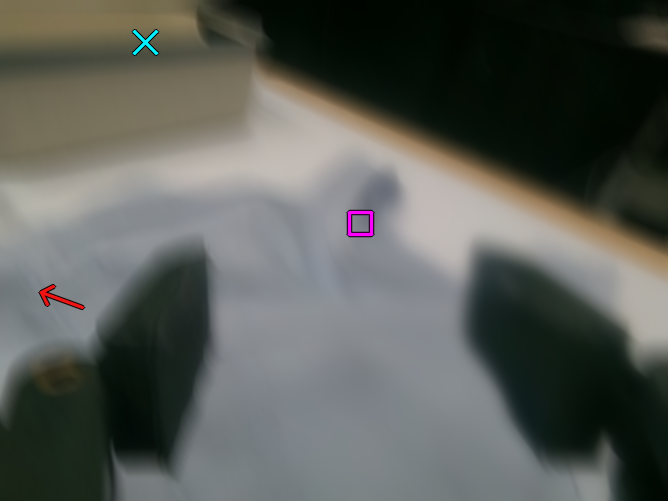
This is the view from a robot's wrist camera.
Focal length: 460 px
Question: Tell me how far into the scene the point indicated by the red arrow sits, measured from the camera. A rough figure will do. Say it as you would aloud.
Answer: Twenty centimetres

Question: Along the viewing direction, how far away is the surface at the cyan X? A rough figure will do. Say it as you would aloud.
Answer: Thirty-three centimetres

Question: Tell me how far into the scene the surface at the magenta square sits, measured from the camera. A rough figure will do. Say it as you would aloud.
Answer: Thirty-three centimetres

